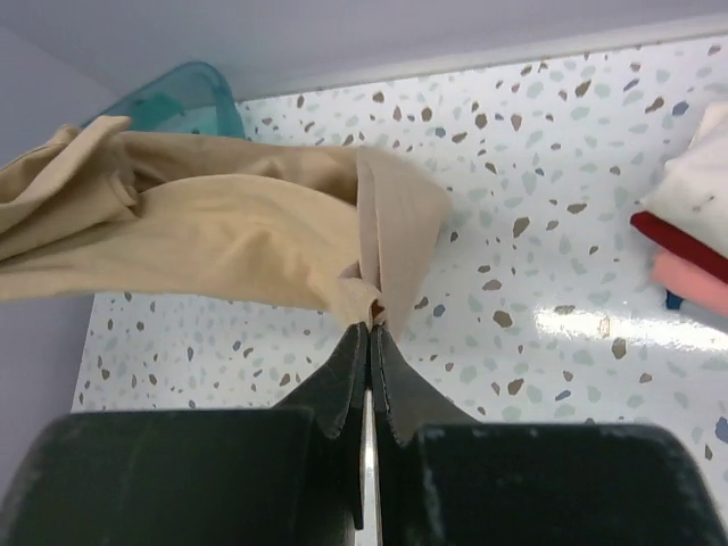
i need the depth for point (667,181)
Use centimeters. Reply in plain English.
Roughly 34 cm from the viewpoint.
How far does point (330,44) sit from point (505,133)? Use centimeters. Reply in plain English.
About 26 cm.
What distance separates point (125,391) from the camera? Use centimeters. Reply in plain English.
Roughly 71 cm from the viewpoint.
